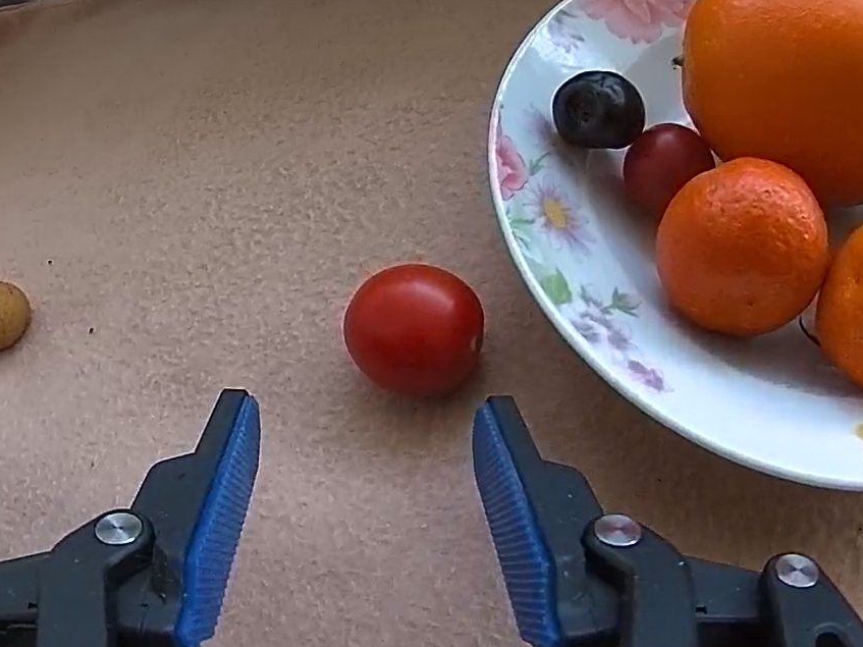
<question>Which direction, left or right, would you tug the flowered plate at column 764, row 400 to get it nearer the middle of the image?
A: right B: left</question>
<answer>B: left</answer>
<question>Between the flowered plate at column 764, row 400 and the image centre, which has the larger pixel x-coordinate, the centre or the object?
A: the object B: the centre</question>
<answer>A: the object</answer>
